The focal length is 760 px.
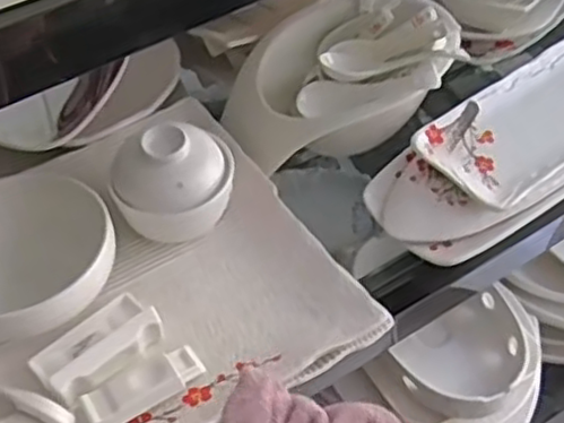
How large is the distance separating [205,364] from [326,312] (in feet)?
0.351

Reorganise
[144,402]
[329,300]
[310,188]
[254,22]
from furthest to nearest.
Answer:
[310,188]
[254,22]
[329,300]
[144,402]

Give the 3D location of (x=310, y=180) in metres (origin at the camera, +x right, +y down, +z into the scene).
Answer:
(0.043, -0.047, 1.149)

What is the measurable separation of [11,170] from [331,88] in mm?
323

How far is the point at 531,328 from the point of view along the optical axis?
0.914 m

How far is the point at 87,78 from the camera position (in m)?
0.719

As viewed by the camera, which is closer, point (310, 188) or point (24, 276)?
point (24, 276)

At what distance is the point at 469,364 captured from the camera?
2.728 feet

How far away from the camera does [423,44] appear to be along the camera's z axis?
2.483ft

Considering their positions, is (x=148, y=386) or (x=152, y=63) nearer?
(x=148, y=386)

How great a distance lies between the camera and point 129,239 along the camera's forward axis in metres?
0.677

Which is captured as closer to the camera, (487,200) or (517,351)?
(487,200)

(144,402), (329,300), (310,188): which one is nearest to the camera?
(144,402)

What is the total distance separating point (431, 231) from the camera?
0.703 m

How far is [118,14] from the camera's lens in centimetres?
170.0

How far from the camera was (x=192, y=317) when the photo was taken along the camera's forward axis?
0.642 metres

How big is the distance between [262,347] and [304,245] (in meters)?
0.103

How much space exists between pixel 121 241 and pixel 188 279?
0.231ft

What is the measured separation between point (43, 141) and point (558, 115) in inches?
20.04

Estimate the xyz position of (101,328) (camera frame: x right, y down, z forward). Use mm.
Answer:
(-149, 97, 621)

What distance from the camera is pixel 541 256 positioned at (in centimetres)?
104.2

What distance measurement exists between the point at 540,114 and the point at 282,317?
357 mm

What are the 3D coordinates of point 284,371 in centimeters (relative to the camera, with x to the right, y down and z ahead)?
(0.2, 12.0, 57.0)
